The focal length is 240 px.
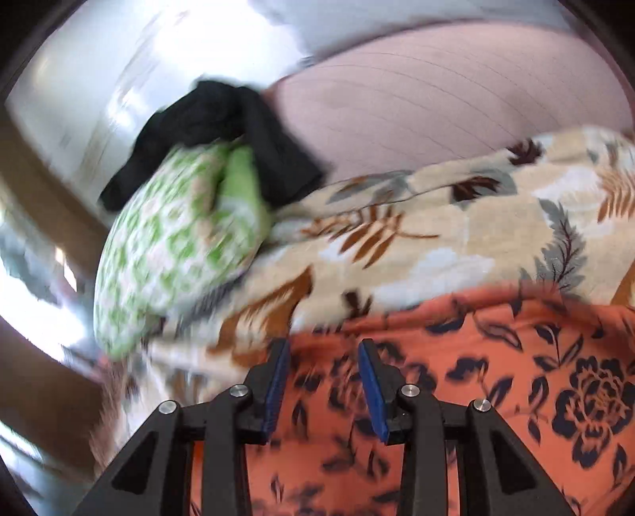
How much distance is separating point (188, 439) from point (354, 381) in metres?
0.13

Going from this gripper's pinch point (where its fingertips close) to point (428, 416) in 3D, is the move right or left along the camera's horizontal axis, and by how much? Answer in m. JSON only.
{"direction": "right", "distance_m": 0.033}

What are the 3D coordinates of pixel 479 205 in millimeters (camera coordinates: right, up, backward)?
(159, 75, -201)

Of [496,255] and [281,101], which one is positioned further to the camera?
[281,101]

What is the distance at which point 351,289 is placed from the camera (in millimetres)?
229

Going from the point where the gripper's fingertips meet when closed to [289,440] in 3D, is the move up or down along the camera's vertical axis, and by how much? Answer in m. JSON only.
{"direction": "down", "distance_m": 0.088}

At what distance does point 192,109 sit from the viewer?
10.66 inches

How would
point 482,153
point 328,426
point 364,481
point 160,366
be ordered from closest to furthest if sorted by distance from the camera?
point 364,481 → point 328,426 → point 482,153 → point 160,366

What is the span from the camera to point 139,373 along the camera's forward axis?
353 mm

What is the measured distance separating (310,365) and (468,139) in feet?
0.98

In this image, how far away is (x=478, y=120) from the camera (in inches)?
7.76

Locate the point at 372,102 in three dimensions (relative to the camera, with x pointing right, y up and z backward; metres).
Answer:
(0.060, 0.209, -0.228)

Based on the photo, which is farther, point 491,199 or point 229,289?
point 229,289

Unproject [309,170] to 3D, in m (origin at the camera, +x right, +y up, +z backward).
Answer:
(-0.016, 0.135, -0.281)

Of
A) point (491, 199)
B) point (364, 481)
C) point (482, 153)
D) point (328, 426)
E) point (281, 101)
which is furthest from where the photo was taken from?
point (281, 101)

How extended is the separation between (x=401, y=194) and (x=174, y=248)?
0.27 meters

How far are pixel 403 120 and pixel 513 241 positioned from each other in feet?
0.59

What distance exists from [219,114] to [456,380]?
0.42 metres

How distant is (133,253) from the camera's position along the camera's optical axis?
25.7 centimetres

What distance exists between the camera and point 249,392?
75mm

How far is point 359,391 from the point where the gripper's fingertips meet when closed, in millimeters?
60

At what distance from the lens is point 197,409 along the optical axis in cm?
7.0

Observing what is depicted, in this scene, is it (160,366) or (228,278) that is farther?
(160,366)

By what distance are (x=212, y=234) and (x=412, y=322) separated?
0.712 feet

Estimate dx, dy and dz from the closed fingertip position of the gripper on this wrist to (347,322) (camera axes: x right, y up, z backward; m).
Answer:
(0.021, 0.000, -0.073)

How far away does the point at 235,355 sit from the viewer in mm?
240

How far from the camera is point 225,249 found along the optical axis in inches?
9.80
